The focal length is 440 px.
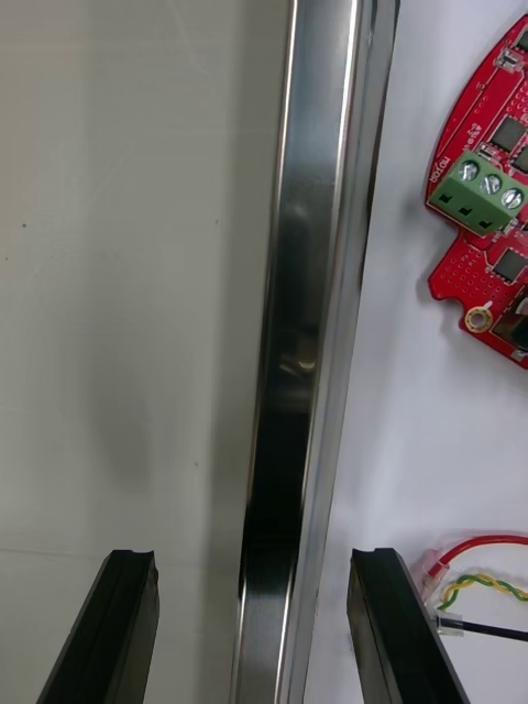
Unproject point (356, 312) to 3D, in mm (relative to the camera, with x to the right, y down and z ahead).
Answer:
(24, -9, 102)

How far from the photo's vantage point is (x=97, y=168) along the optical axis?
3.92 inches

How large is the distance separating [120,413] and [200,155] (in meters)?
0.07

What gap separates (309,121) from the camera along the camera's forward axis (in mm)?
69

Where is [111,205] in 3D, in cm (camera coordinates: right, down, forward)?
(-3.3, -3.4, 10.1)

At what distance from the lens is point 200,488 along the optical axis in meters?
0.12

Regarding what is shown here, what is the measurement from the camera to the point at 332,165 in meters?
0.07

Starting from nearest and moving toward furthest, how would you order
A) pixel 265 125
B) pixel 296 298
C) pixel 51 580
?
pixel 296 298 → pixel 265 125 → pixel 51 580

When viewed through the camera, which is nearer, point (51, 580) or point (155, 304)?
point (155, 304)

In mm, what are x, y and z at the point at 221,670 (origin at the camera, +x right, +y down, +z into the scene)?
(-10, 99, 134)

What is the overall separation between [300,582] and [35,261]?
0.316 ft

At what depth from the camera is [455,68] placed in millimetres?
93

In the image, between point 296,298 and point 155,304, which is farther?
point 155,304

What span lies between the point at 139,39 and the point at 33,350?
76 millimetres

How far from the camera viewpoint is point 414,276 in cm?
10.3

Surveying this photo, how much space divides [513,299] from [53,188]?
4.28 inches

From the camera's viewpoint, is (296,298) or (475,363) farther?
(475,363)

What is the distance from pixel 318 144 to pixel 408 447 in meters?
0.08

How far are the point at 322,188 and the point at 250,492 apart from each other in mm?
58

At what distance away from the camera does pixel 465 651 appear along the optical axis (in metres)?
0.13

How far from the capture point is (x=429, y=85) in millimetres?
94

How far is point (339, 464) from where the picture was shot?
11.4 centimetres

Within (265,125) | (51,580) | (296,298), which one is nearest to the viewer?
(296,298)
